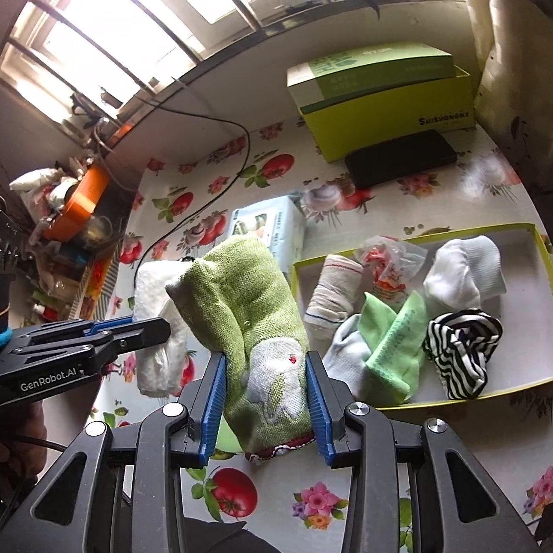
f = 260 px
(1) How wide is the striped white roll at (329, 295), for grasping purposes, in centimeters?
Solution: Best guess: 4.0 cm.
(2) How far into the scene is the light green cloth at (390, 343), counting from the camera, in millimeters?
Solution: Around 195 mm.
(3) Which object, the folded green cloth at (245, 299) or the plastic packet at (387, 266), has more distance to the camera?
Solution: the plastic packet
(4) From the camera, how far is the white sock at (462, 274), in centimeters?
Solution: Somewhere near 17.8 cm.
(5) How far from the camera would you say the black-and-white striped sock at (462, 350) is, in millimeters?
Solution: The camera is 154 mm from the black-and-white striped sock at (462, 350).
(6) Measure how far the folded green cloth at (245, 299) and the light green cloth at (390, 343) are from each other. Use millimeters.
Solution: roughly 137 mm
